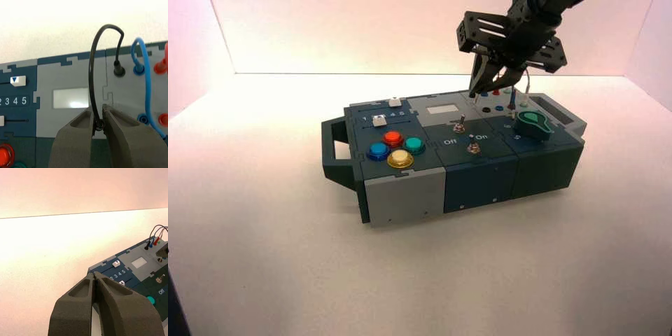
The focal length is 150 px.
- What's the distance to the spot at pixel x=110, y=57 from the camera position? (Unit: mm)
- 187 mm
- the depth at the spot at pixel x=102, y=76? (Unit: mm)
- 187 mm
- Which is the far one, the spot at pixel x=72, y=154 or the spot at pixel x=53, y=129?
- the spot at pixel x=53, y=129
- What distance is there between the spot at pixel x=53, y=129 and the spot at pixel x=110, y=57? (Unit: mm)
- 118 mm
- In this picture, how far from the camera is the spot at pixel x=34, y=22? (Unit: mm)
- 340 mm
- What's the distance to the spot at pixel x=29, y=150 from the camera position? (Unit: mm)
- 201 mm
